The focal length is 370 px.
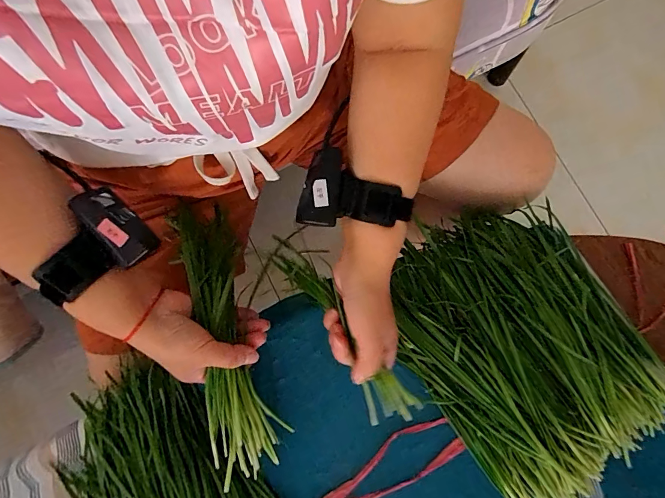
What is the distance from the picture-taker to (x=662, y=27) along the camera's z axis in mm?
1177

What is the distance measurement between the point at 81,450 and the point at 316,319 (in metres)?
0.300

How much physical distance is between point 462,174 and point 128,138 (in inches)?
14.95

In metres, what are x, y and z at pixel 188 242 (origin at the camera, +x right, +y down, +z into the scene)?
(-0.152, -0.008, 0.406)

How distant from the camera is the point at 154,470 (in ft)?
1.343

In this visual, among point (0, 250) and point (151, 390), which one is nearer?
point (0, 250)

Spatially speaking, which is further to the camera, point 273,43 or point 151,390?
point 151,390

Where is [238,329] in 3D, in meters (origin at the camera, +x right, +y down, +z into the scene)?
(-0.099, 0.086, 0.407)

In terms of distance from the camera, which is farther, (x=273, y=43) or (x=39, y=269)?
(x=39, y=269)

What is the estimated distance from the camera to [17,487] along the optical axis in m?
0.446

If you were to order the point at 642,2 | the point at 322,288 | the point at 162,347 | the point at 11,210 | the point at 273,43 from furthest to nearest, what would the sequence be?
the point at 642,2 > the point at 322,288 > the point at 162,347 > the point at 11,210 > the point at 273,43

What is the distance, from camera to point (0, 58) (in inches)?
6.44

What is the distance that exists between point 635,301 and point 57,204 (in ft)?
2.050

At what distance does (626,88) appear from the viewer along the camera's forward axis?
3.928 feet

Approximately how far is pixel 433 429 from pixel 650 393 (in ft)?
0.820

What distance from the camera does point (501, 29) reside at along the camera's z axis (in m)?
0.587

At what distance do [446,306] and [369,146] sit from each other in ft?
0.735

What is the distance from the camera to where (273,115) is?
0.272 meters

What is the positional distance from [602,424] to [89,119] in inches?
21.17

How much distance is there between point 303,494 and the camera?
43.0cm

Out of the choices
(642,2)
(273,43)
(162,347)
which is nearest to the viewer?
(273,43)

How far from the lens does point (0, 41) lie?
15.8 centimetres

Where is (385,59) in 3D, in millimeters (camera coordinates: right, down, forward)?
(42, -148, 283)
